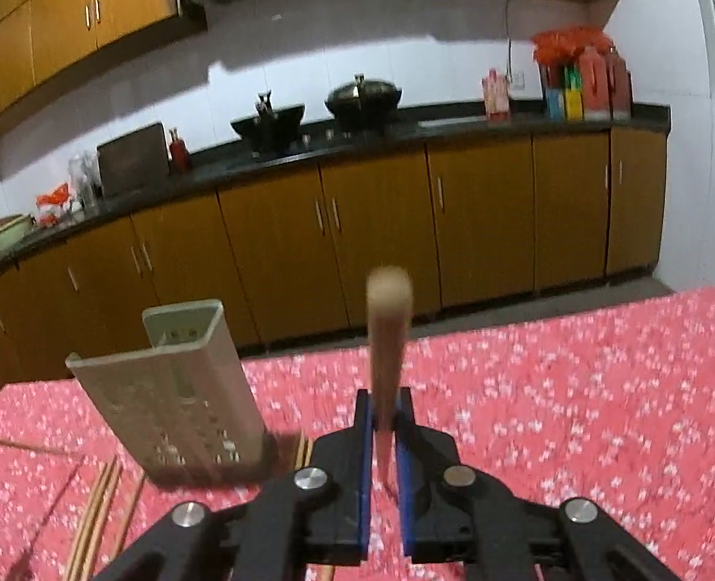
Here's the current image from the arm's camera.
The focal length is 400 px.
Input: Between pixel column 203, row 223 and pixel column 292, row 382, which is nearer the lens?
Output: pixel column 292, row 382
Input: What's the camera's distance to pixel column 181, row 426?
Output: 10.6 inches
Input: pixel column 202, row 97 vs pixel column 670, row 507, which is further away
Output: pixel column 202, row 97
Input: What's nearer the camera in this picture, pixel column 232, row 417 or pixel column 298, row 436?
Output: pixel column 232, row 417
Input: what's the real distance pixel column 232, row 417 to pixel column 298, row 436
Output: 3.6 inches
